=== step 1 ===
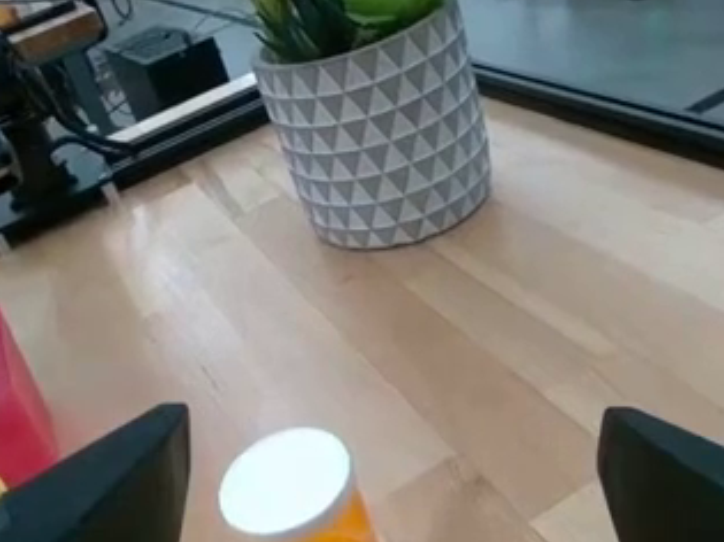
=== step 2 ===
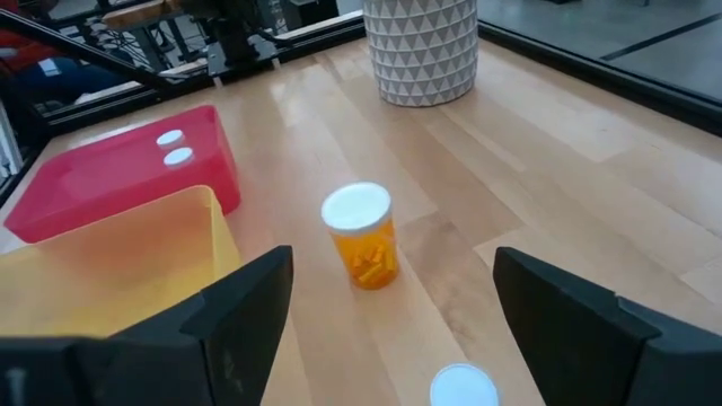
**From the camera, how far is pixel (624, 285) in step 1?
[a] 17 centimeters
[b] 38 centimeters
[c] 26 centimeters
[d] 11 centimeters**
b

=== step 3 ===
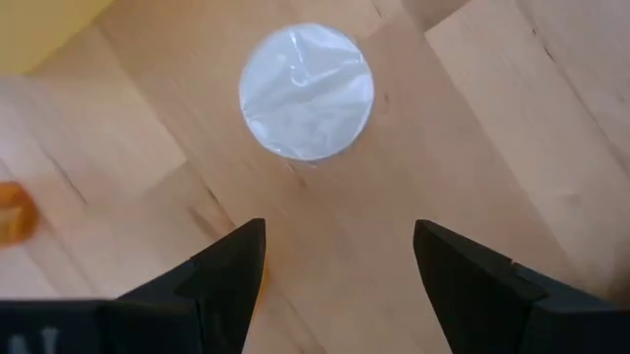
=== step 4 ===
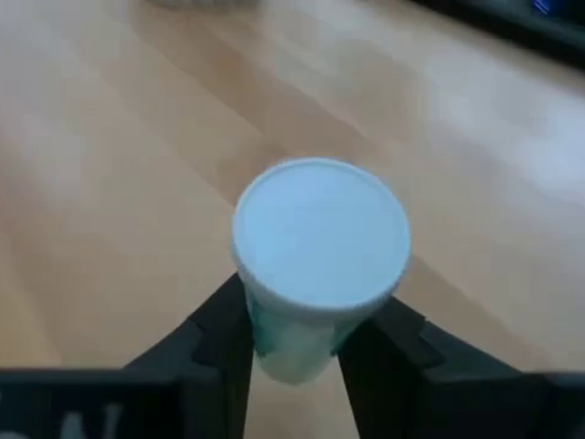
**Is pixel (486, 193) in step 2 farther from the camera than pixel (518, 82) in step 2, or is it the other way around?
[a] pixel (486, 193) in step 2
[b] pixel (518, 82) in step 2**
b

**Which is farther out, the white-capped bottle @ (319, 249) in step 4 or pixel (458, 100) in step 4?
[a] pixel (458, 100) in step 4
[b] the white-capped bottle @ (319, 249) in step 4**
a

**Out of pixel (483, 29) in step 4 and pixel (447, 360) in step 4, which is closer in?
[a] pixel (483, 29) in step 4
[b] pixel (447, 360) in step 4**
b

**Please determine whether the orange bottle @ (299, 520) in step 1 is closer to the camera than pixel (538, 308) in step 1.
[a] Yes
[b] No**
a

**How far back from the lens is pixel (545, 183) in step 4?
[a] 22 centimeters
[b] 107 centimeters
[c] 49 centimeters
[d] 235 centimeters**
a

